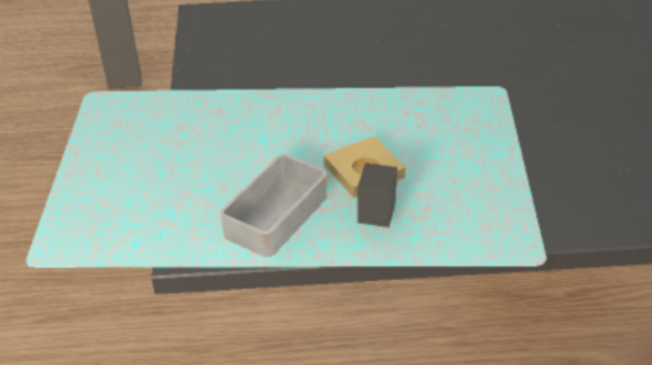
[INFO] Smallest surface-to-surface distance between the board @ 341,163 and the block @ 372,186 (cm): 0.9
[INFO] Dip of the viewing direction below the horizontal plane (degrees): 41
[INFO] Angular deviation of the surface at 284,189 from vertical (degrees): 89
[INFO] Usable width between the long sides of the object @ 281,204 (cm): 6.0
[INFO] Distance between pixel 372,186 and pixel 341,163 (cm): 10.1
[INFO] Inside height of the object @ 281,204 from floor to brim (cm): 3.2
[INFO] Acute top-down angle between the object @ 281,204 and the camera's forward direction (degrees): 33
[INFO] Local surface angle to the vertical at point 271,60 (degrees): 90
